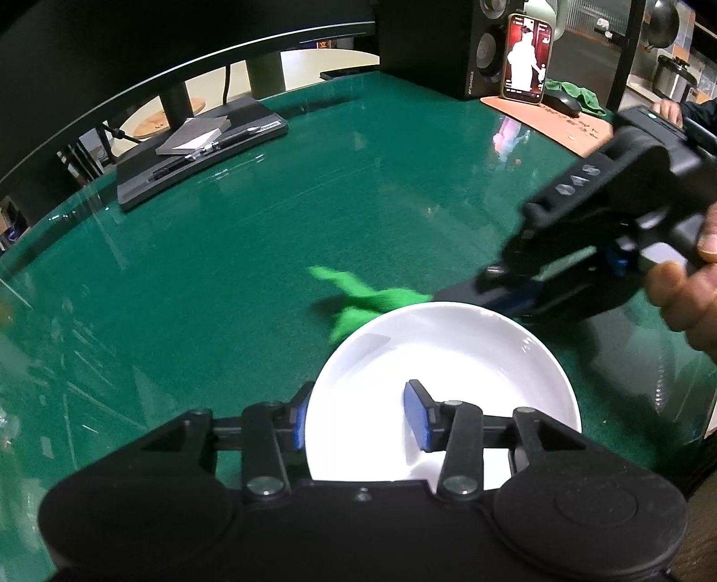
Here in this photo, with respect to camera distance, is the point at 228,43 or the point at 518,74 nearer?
the point at 228,43

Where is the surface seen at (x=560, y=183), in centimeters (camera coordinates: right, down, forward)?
(8.4, -5.2, 11.5)

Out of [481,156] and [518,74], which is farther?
[518,74]

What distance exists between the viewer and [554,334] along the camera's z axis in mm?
203

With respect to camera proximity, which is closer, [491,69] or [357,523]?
[357,523]

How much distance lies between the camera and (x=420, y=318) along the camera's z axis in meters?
0.151

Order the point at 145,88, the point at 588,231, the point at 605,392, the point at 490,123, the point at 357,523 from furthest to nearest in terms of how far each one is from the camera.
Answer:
the point at 490,123, the point at 145,88, the point at 605,392, the point at 588,231, the point at 357,523

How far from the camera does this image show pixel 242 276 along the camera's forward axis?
0.790 ft

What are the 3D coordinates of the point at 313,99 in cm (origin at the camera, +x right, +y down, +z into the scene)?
(-7.8, -32.9, 44.6)

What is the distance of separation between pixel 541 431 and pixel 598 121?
658 mm

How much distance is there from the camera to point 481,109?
0.419 m

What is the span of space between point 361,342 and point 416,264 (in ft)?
0.384

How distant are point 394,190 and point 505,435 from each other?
0.829 ft

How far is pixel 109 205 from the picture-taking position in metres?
0.321

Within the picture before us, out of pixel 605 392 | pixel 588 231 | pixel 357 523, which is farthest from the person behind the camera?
pixel 605 392

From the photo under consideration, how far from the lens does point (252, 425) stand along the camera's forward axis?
0.087 meters

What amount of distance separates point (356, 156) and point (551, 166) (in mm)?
237

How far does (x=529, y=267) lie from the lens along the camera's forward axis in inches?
5.87

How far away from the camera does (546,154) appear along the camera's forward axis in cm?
34.5

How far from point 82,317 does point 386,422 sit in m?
0.285

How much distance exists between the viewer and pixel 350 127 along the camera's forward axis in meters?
0.377

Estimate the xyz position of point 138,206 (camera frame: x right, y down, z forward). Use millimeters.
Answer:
(-262, -118, 310)

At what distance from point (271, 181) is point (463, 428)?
303mm
